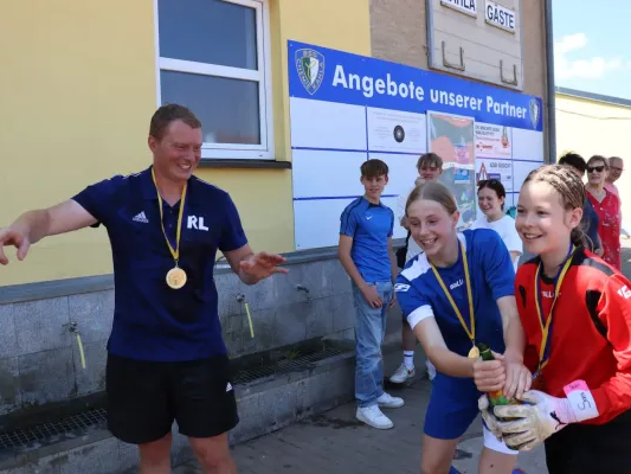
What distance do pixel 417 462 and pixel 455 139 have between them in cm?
503

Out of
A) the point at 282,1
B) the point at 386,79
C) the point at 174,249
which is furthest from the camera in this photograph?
the point at 386,79

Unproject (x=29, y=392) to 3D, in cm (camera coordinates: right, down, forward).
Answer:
(-189, 103, 399)

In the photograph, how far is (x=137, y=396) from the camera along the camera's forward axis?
2696 millimetres

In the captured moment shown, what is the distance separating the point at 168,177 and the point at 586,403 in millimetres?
1921

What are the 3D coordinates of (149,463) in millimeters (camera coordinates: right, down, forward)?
(-775, 1059, 2831)

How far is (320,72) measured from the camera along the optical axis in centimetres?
619

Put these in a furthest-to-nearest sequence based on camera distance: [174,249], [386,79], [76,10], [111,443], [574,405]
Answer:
1. [386,79]
2. [76,10]
3. [111,443]
4. [174,249]
5. [574,405]

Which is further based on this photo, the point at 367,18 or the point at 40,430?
the point at 367,18

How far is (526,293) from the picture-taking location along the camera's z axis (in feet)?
7.82

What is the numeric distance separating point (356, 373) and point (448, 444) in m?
2.02

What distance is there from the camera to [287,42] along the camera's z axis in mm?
5850

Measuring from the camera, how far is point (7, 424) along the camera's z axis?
12.8 ft

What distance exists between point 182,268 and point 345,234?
223cm

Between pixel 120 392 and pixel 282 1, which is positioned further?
pixel 282 1

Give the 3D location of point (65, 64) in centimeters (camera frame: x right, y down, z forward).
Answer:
(-179, -124, 434)

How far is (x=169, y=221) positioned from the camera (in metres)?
2.74

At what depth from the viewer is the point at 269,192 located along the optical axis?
18.7 ft

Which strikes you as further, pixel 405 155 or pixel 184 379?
pixel 405 155

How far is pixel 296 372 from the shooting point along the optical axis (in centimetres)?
475

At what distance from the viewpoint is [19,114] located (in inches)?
162

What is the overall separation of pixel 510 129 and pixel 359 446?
21.2 ft

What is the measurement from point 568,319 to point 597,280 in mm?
169
